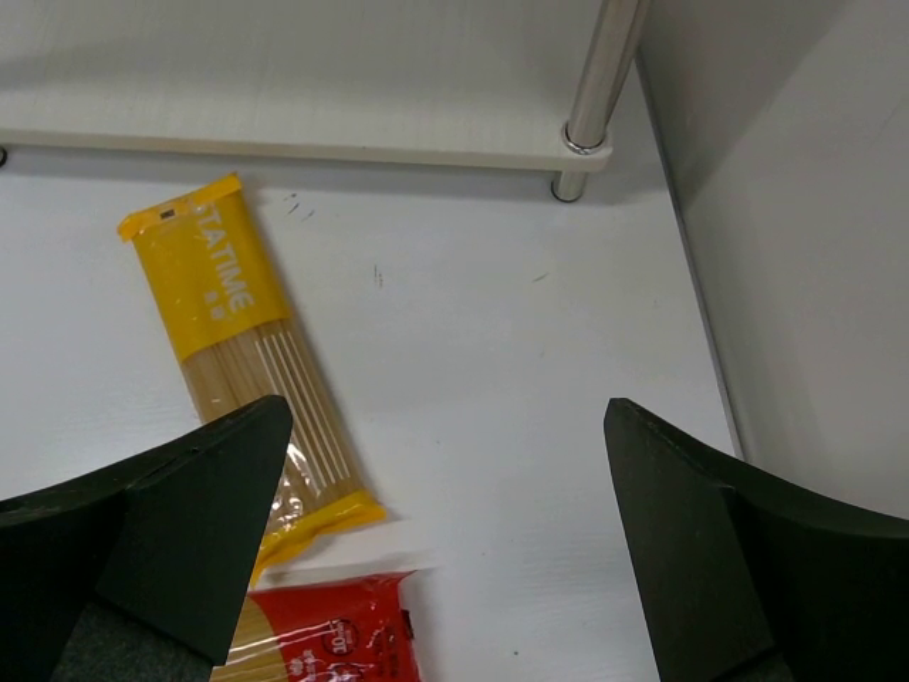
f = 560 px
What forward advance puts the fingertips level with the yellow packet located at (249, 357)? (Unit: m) approx. 0.147 meters
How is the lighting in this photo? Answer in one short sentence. The lighting is soft and a bit dim, with faint shadows.
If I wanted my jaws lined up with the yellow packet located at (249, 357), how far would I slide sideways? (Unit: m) 0.141 meters to the left
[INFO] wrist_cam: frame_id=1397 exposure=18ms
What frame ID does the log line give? Frame ID 1397
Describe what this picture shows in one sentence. Two dark gripper fingers reach over a white surface where a yellow packet and a red packet of what looks like dry pasta lie below a pale shelf with a metal post.
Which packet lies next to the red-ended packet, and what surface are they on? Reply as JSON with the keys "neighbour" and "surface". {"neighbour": "yellow packet of long thin sticks that look like pasta", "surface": "white surface"}
